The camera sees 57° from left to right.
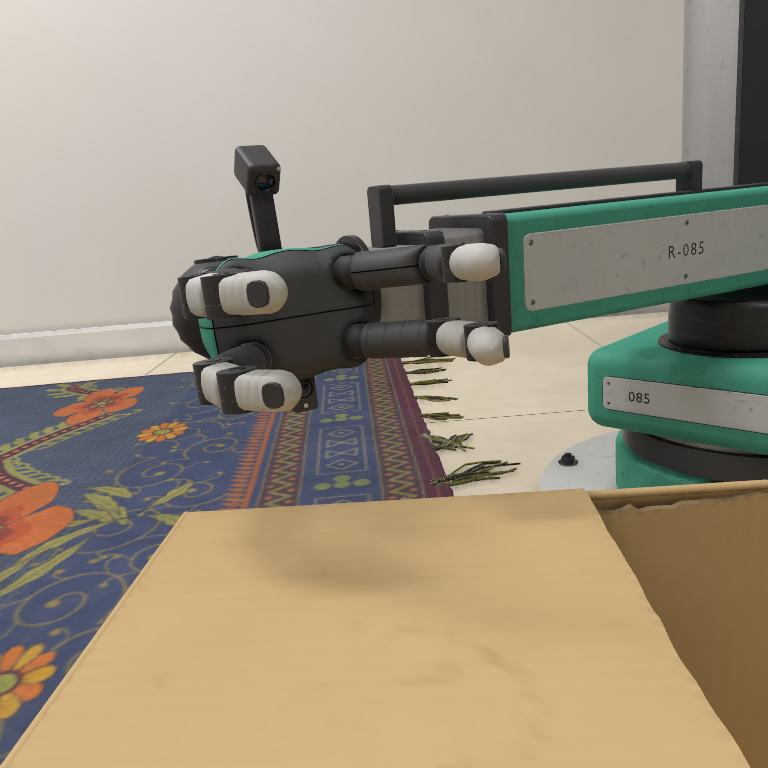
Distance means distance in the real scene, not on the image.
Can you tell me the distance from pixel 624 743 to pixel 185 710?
0.13 metres

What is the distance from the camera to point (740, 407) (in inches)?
26.28

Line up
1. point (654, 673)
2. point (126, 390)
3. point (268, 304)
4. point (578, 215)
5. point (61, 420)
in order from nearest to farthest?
point (654, 673), point (268, 304), point (578, 215), point (61, 420), point (126, 390)

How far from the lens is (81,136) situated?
2.06 meters

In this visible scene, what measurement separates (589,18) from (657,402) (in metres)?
1.66

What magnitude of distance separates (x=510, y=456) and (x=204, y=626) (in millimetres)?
893

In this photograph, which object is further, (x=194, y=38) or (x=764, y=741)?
(x=194, y=38)

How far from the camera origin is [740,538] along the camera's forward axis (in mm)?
352

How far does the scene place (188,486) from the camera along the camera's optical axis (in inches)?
43.16

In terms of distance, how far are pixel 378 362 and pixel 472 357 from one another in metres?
1.50

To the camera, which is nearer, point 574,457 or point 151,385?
point 574,457

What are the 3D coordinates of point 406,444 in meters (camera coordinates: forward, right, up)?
(1.197, 0.038, -0.102)

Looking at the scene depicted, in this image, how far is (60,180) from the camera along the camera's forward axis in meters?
2.10

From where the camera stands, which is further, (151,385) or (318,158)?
(318,158)

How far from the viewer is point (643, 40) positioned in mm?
1996

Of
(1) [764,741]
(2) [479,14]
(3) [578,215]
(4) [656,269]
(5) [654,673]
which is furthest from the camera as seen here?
(2) [479,14]

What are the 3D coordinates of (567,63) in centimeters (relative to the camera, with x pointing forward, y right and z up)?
(201.2, 51.8, 90.5)

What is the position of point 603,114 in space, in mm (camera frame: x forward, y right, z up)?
(2045, 630, 774)

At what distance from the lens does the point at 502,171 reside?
208.5cm

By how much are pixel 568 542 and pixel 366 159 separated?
1.93m

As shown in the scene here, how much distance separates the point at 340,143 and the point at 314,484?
131.6 centimetres

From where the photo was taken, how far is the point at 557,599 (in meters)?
0.26

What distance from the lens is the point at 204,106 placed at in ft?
6.70
